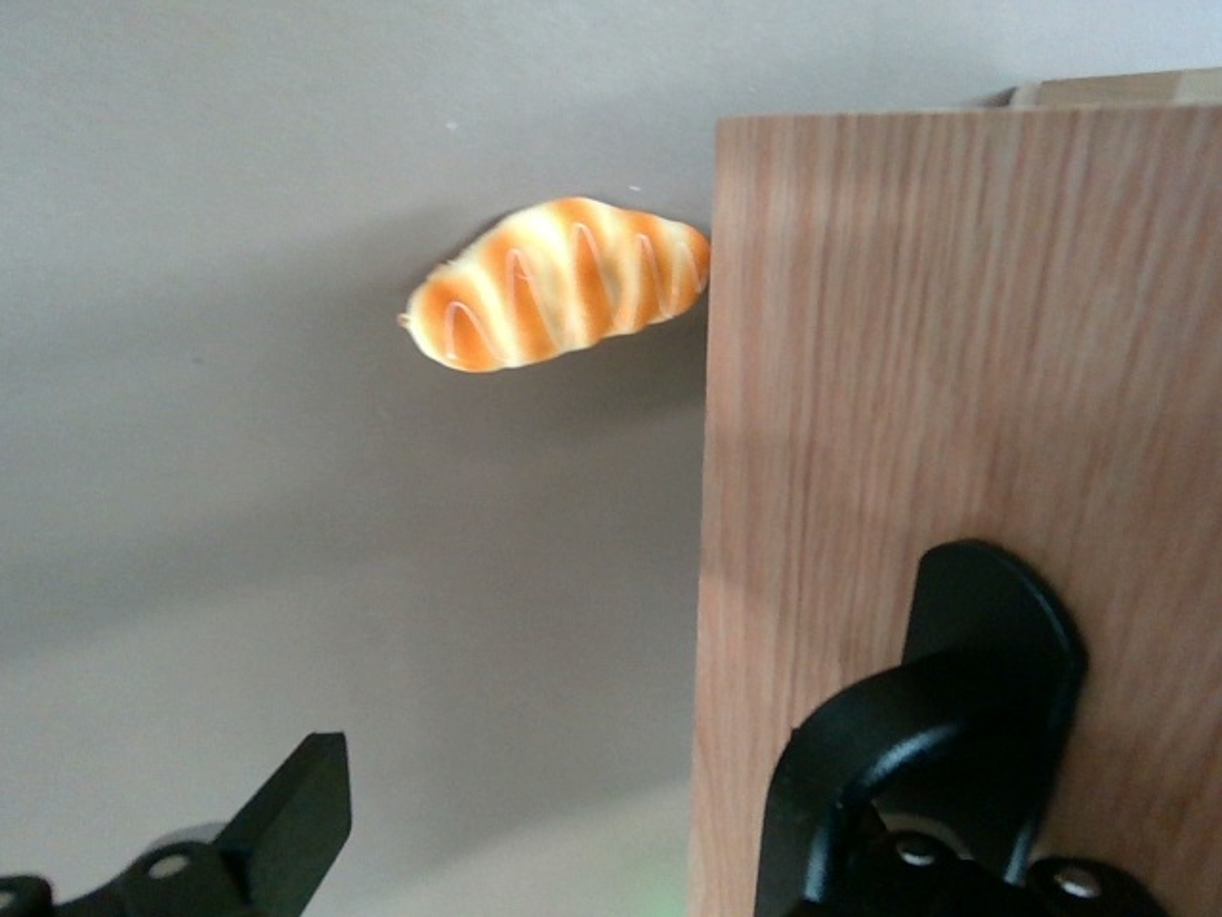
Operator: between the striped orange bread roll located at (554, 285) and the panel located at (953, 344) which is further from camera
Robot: The farther one is the striped orange bread roll.
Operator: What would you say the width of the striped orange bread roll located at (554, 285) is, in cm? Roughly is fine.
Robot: About 6cm.
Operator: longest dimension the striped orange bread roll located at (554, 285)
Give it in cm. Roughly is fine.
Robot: It measures roughly 13cm.
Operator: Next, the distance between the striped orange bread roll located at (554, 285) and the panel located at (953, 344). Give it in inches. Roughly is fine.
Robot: approx 8in
